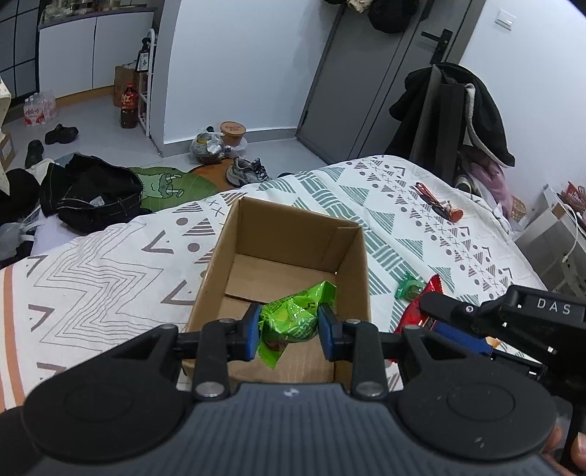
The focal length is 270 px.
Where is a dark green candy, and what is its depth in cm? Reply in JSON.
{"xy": [410, 289], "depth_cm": 39.0}
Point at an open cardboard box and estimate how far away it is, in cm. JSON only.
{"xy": [352, 256], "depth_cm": 31.9}
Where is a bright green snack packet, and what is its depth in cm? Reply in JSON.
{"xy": [293, 320], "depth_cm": 13.5}
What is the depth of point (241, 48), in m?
1.066
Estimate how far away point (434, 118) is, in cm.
73.4
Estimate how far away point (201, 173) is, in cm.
120.9
